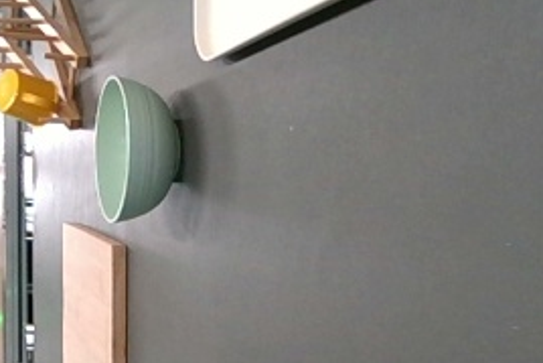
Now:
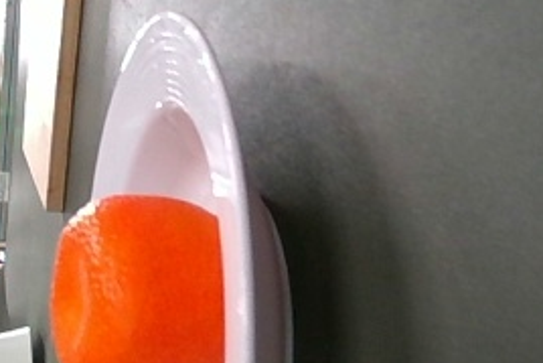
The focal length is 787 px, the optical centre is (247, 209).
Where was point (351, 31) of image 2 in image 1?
out of view
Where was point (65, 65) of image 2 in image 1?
[117, 333]
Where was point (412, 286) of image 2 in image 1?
out of view
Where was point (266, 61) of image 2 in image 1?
out of view
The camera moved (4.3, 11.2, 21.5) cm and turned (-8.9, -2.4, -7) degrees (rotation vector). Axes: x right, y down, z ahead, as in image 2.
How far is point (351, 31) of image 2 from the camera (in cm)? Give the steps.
In image 1: out of view, so can't triangulate
Depth ≈ 21.2 cm
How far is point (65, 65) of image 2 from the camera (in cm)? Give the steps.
In image 1: (117, 333)
Lens distortion: small
Without the rotation = (117, 333) rotated by (8.9, 2.4, 7) degrees = (145, 195)
Disparity in y = 195 - 65 = 130 px
Pixels from centre = 195 - 209 = -14 px
Depth = (focal length * move down - pixels from centre * move ahead) / disparity = (787 * 11.2 - (-14) * 21.5) / 130 = (8814.4 - (-301)) / 130 = 9115.4 / 130 = 70.1 cm
